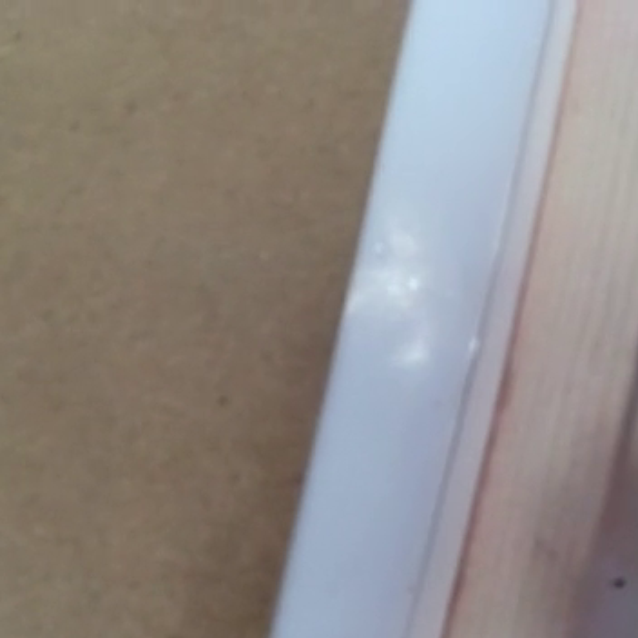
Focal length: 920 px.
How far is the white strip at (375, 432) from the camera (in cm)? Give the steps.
Real size ≈ 1.9 cm
Endpoints: (319, 420), (452, 450)
Size in the image = √((452 − 319)² + (450 − 420)²) = 136 px
Depth = focal length × real size / size in the image = 920 × 1.9 / 136 = 12.9 cm
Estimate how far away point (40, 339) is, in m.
0.135
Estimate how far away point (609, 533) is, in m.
0.128
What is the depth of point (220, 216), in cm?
13.1
